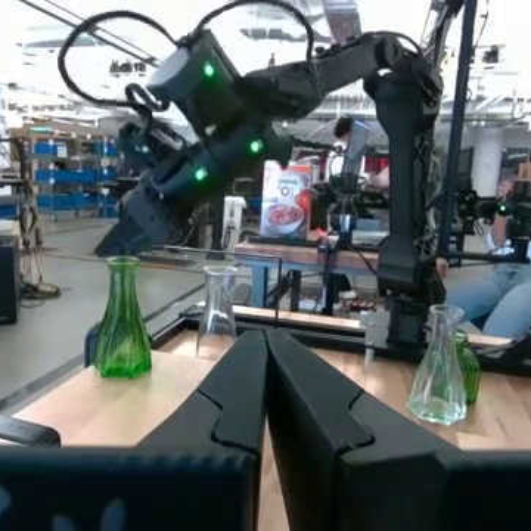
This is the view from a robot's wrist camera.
lateral gap to the green vase at x=123, y=353: left: 12.5 centimetres
